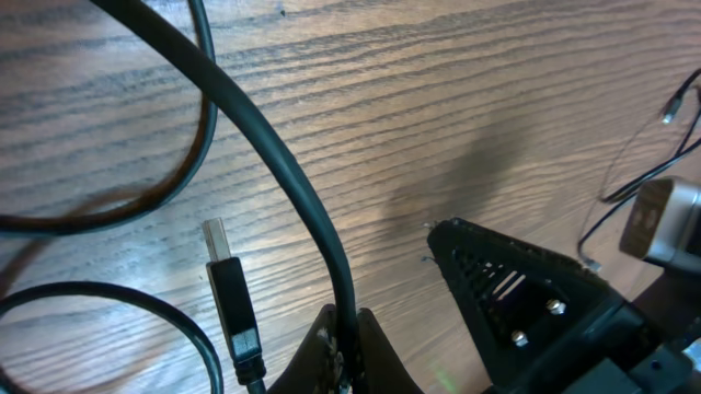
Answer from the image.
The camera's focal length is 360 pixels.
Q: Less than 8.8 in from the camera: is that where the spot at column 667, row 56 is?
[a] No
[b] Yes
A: [a]
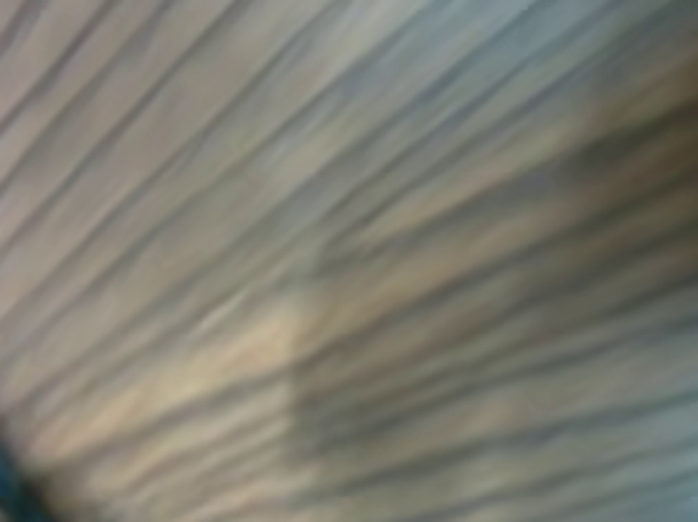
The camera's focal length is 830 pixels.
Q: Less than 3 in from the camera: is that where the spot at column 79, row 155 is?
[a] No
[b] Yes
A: [a]
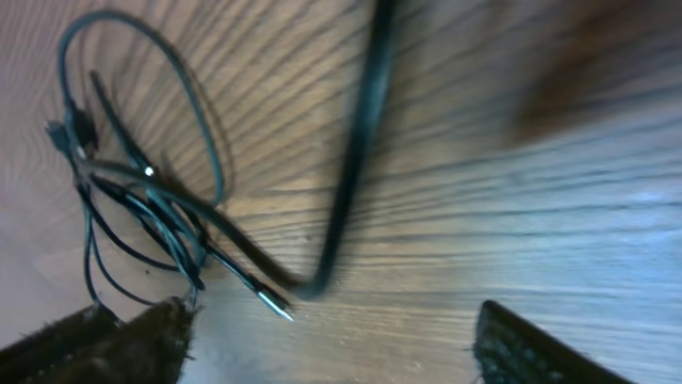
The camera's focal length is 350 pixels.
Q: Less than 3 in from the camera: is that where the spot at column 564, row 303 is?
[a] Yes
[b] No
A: [b]
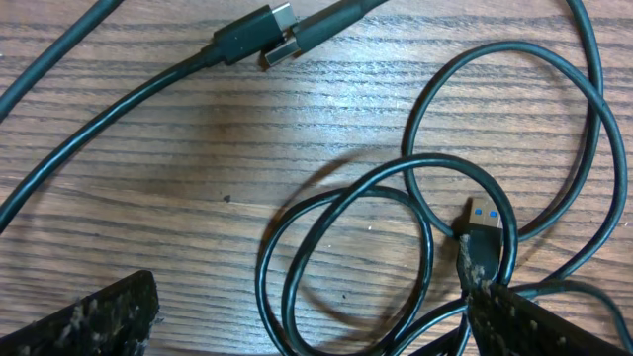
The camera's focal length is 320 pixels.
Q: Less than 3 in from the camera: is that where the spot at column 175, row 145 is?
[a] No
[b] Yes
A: [a]
